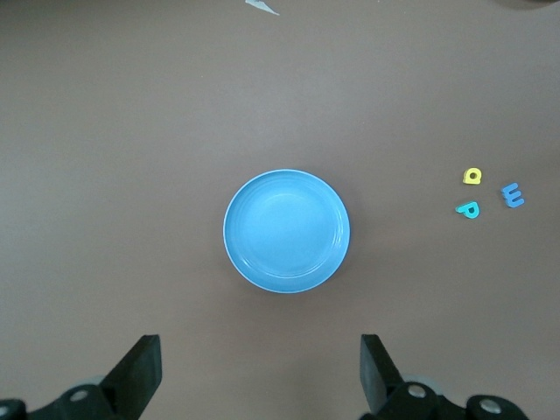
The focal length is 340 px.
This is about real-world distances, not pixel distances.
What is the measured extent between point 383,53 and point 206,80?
0.272 meters

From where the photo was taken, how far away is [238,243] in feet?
1.795

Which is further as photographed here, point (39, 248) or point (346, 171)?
point (39, 248)

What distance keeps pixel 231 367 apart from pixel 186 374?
3.20 inches

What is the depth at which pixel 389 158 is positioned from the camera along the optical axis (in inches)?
20.91

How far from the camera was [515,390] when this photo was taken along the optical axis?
580 mm

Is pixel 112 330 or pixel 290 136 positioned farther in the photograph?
pixel 112 330

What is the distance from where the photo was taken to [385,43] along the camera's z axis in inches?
19.91

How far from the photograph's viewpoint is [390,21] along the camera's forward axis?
1.643 feet

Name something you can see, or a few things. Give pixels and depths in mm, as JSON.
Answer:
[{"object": "blue plate", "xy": [287, 231], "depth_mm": 549}]

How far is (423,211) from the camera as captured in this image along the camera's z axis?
21.32 inches

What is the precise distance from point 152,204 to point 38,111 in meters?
0.233

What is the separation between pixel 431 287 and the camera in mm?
560

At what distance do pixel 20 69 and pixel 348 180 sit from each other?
54.6 cm

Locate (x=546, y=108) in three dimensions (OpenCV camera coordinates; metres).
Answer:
(0.401, -0.160, 0.512)

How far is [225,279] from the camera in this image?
0.570 meters

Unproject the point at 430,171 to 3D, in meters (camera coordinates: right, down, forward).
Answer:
(0.232, -0.066, 0.532)
